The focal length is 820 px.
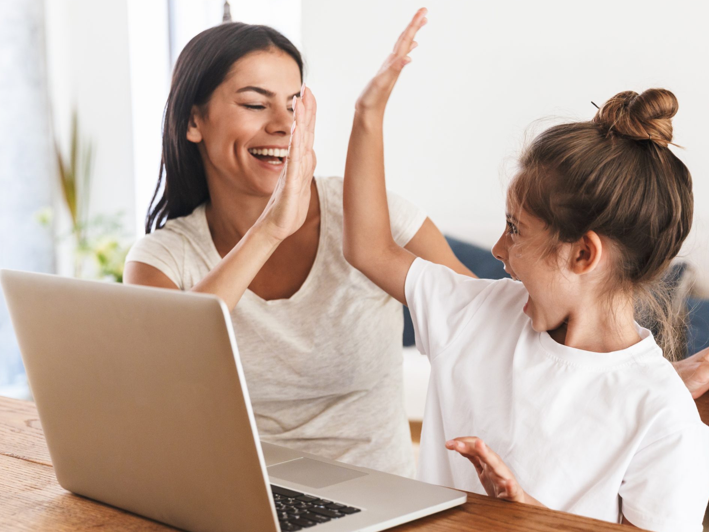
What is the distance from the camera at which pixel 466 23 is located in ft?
11.7

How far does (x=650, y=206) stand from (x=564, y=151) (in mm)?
131

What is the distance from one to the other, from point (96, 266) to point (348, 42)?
5.46 feet

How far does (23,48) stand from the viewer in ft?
13.2

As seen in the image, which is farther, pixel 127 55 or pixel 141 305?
pixel 127 55

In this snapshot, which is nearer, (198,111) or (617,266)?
(617,266)

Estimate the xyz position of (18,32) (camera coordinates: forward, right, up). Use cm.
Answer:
(401, -164, 114)

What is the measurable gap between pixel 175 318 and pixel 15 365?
3.93 m

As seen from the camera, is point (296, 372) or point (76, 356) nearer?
point (76, 356)

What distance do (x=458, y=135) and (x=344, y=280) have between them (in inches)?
93.5

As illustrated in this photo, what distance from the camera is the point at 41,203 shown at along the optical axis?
420cm

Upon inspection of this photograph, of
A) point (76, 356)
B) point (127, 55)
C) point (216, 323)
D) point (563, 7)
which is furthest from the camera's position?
point (127, 55)

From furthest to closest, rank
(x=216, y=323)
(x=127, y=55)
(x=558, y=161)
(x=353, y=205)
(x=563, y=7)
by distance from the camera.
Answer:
(x=127, y=55) → (x=563, y=7) → (x=353, y=205) → (x=558, y=161) → (x=216, y=323)

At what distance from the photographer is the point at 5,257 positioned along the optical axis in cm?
407

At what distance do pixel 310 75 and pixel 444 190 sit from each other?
2.86 feet

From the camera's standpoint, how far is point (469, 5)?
3564 mm

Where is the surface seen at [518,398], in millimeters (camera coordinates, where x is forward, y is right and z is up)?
(1060, 212, -171)

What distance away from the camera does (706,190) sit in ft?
10.5

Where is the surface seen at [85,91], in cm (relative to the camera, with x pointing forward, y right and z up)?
(423, -139, 90)

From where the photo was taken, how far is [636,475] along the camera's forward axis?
95cm

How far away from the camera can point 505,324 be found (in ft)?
3.85

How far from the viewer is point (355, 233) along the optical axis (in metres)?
1.29

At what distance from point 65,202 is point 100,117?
0.48 m
